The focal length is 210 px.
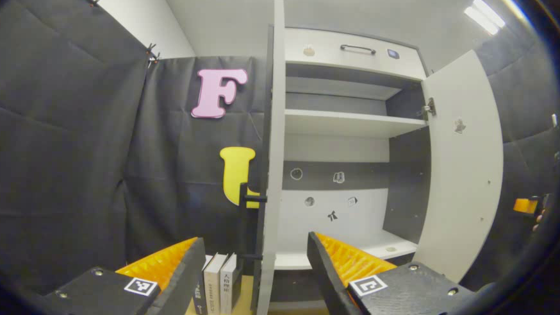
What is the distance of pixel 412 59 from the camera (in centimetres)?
43.3

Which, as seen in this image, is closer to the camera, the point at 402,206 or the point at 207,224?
the point at 402,206

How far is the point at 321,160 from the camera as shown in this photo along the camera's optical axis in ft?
2.090

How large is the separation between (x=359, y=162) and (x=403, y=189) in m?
0.183

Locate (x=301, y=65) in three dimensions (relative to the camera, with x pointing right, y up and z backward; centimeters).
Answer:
(5.6, 24.3, -43.8)

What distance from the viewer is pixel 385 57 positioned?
1.420 feet

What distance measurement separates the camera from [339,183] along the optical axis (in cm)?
63.7

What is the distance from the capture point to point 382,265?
3.31 inches

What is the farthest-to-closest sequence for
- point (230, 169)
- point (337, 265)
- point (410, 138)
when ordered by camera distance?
point (230, 169)
point (410, 138)
point (337, 265)

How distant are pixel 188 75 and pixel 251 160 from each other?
0.544 metres

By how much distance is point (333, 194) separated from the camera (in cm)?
63.2

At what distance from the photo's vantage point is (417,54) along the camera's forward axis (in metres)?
0.434

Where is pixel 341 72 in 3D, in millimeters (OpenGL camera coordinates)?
(161, 234, -456)

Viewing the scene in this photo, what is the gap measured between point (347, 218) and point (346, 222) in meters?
0.018

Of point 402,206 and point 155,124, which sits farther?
point 155,124

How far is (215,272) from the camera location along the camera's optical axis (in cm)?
37.0

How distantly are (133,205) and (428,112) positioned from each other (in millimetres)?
1172

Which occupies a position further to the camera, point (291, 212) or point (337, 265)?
point (291, 212)

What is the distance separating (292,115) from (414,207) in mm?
460

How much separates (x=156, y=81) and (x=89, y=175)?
597mm

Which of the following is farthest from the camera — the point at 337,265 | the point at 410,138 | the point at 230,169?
the point at 230,169

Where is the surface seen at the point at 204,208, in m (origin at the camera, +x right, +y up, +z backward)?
(-0.302, -0.243, -0.780)

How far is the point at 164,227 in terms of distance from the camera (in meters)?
0.763
